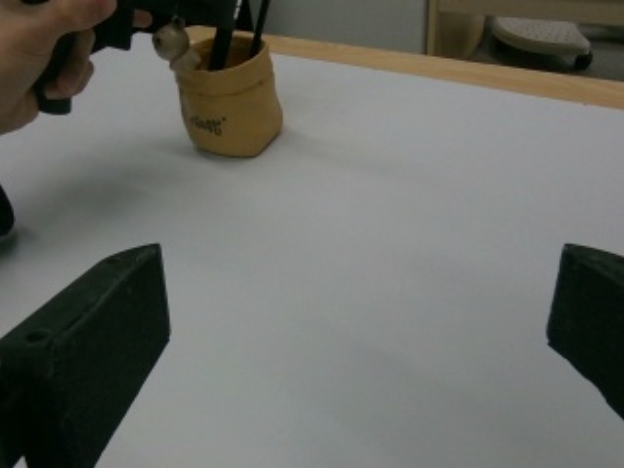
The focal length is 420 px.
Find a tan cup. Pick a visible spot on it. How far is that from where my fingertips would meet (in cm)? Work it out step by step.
Where the fingertips would meet: pixel (352, 265), depth ≈ 11.2 cm
Tan cup: pixel (233, 112), depth ≈ 32.4 cm
Ahead = object depth - fingertip depth = 32.4 - 11.2 = 21.2 cm
Right of the fingertips ≈ -7.4 cm
Down from the fingertips ≈ -10.2 cm
Total distance = √(ahead² + right² + down²) = √(21.2² + (-7.4)² + (-10.2)²) = 24.7 cm
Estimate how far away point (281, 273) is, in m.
0.259
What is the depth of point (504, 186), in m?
0.293
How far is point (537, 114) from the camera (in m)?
0.353
